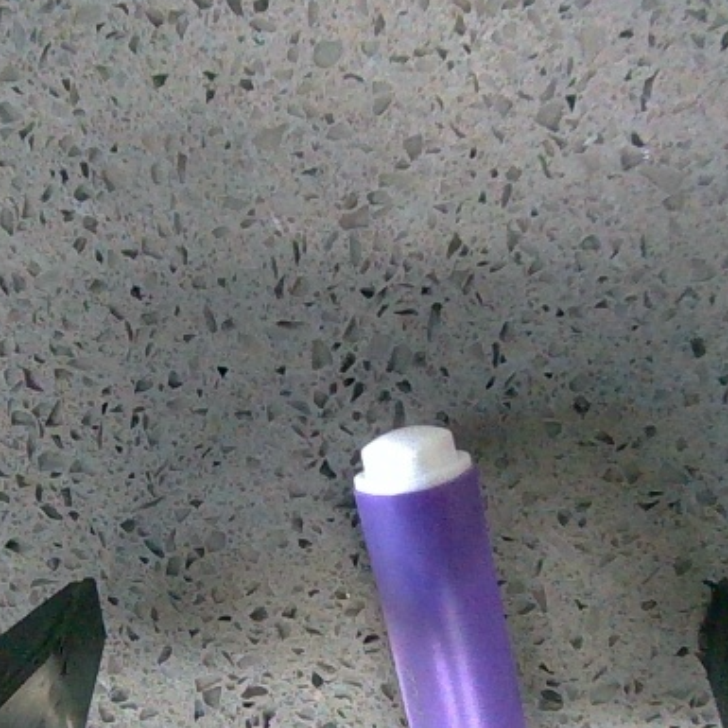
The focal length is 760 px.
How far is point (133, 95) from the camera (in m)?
0.098
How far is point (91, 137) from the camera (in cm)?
9.9
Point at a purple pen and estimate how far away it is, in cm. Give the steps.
Position in the image: (416, 485)
Opposite edges: (399, 677), (511, 655)
Span in pixels = √((511 - 399)² + (677 - 655)²) = 114 px
Real span ≈ 1.4 cm
Depth = focal length × real span / span in pixels = 760 × 1.4 / 114 = 9.3 cm
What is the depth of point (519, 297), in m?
0.100
